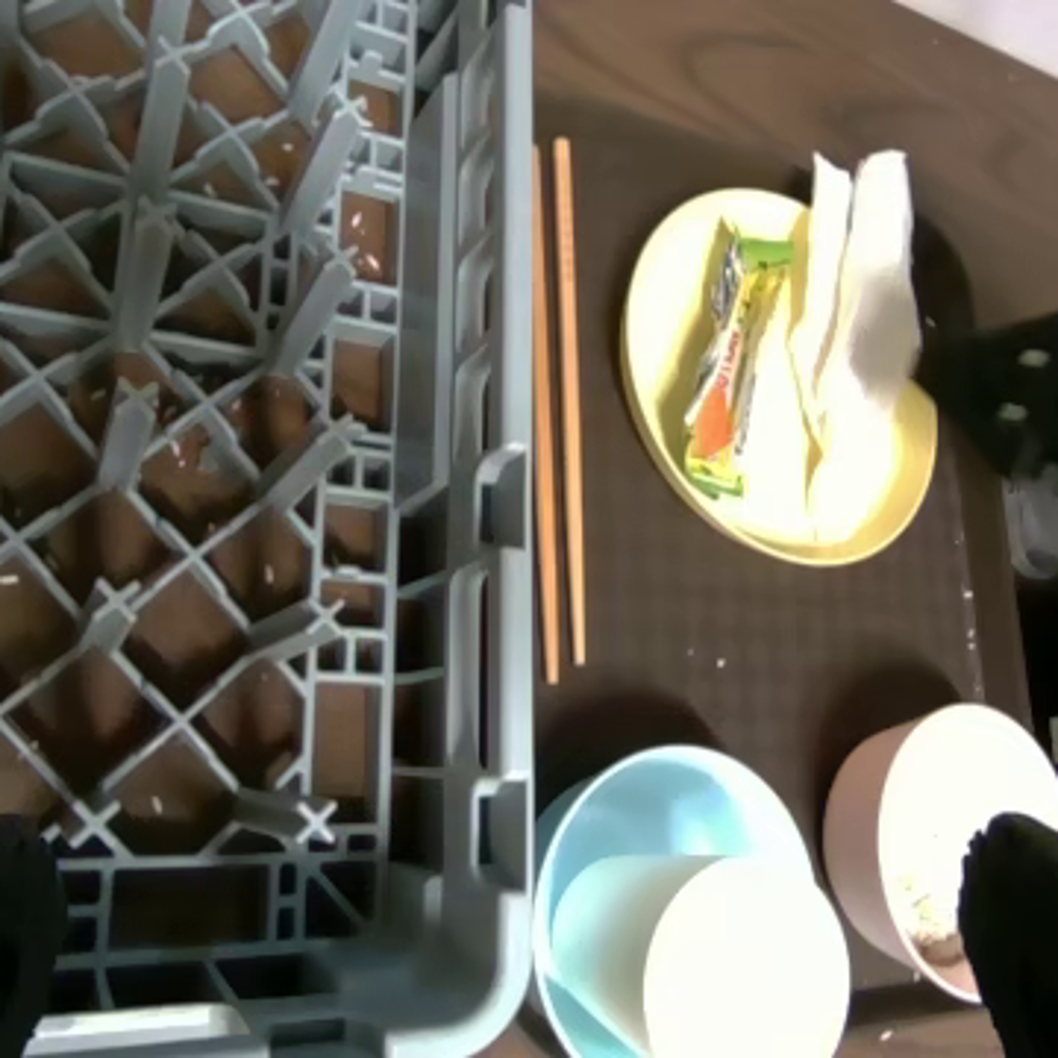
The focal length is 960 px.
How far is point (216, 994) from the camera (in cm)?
27.9
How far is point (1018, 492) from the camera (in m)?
0.524
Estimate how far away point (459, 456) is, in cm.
31.2
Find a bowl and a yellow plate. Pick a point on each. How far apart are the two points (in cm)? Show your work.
Bowl: at (950, 768), depth: about 42.6 cm
Yellow plate: at (662, 327), depth: about 43.8 cm
Difference in the image plane: about 23.7 cm
Depth difference = 43.8 - 42.6 = 1.2 cm
Total distance = sqrt(difference in the image plane^2 + depth difference^2) = sqrt(23.7^2 + 1.2^2) = 23.7 cm
